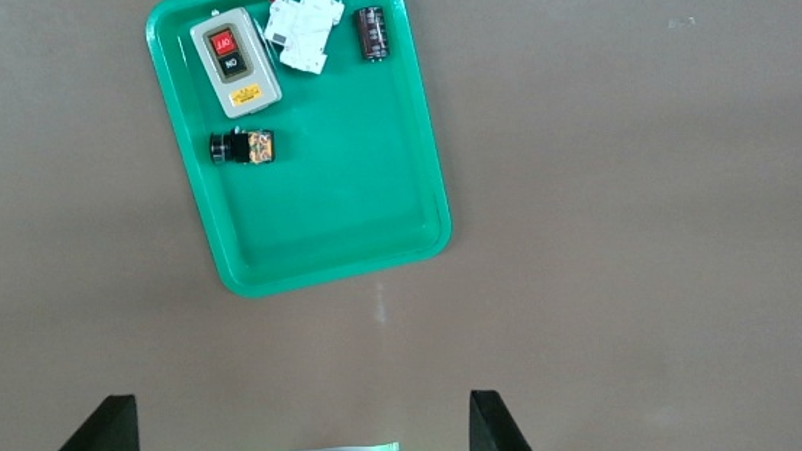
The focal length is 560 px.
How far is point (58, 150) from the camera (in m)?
0.624
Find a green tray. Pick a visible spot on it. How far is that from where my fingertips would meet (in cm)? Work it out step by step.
Where the fingertips would meet: pixel (307, 402), depth ≈ 16.4 cm
Green tray: pixel (348, 202), depth ≈ 63.3 cm
Forward = object depth − fingertip depth = 63.3 − 16.4 = 46.9 cm
Right of the fingertips ≈ 1.7 cm
Down from the fingertips ≈ -4.9 cm
Straight-line distance = √(forward² + right² + down²) = √(46.9² + 1.7² + (-4.9)²) = 47.2 cm
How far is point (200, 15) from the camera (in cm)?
58.3
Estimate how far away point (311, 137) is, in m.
0.617
